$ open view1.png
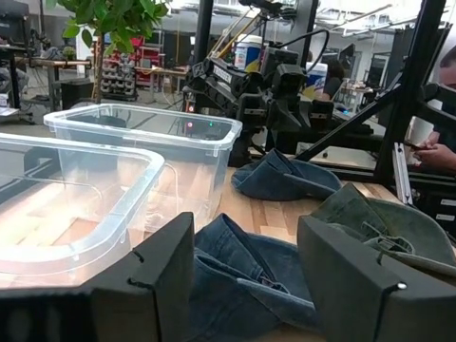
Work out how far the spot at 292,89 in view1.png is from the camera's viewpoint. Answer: 0.523 m
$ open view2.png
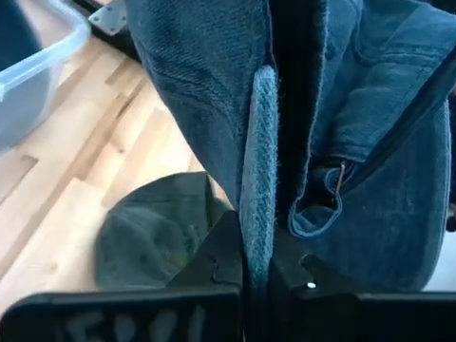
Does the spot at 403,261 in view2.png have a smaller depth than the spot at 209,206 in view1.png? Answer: yes
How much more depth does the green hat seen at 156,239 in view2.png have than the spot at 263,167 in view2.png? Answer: 0.287 m
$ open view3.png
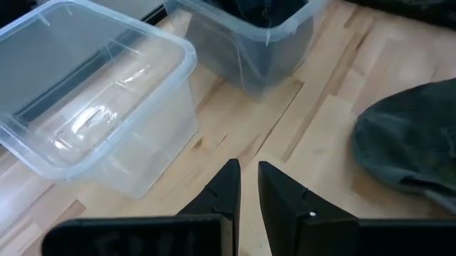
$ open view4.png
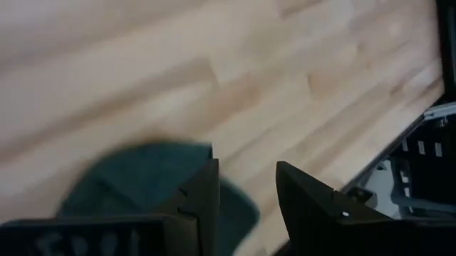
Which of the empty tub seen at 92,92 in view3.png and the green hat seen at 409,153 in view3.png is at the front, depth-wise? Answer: the green hat
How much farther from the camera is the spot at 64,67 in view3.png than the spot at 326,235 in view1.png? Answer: 0.296 m
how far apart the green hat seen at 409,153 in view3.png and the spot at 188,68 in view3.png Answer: 0.306 m
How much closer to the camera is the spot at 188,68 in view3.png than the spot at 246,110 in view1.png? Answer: 0.315 m
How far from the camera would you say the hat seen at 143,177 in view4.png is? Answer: 0.252 m
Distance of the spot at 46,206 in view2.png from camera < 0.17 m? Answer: no
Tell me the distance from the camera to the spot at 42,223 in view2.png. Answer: 0.328 m
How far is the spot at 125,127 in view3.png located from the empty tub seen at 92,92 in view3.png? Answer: 0.281 m
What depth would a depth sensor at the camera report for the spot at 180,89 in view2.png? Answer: 0.104 m
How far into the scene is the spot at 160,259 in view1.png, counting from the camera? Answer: 0.070 m
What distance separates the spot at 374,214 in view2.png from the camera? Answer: 0.166 m
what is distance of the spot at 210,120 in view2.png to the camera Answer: 0.102 m
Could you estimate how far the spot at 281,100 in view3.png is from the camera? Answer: 0.389 m
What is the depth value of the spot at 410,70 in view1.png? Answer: 0.648 m
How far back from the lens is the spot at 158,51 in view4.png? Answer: 0.252 m
